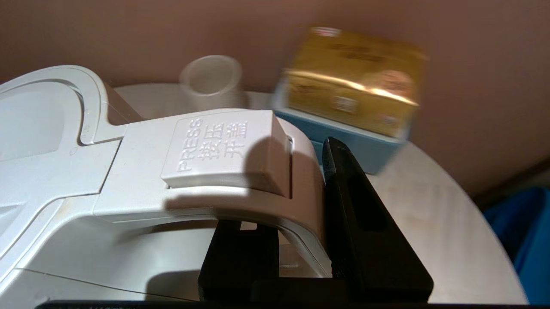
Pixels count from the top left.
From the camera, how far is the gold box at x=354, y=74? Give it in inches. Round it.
11
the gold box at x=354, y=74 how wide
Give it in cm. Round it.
13
